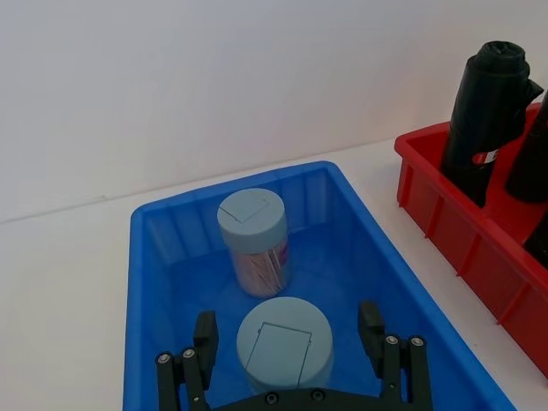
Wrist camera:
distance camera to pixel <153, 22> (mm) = 299
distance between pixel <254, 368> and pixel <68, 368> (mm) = 190
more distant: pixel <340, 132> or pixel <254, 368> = pixel <340, 132>
